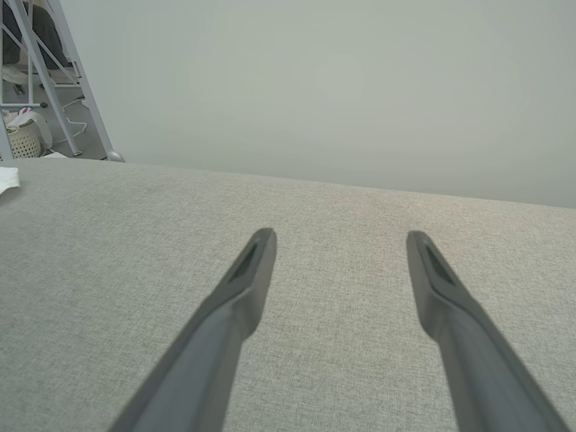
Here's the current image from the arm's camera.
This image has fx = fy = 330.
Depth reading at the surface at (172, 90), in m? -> 0.662 m
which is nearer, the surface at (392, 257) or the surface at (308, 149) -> the surface at (392, 257)
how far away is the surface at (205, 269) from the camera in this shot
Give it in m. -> 0.305 m
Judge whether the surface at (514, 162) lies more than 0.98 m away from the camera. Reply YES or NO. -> NO
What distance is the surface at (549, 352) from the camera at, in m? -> 0.218 m
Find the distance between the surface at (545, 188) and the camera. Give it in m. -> 0.516 m
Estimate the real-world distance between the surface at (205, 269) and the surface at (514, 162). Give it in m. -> 0.517 m
